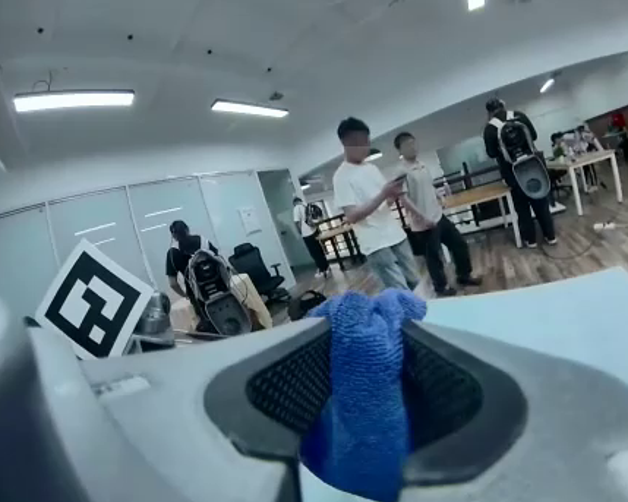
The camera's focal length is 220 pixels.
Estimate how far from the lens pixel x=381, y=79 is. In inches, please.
119.1in

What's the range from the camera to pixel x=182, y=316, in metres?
2.373m

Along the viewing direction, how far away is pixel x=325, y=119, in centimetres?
400.0cm

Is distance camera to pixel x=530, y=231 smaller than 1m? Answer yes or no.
no

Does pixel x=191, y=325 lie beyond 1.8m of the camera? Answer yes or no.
yes

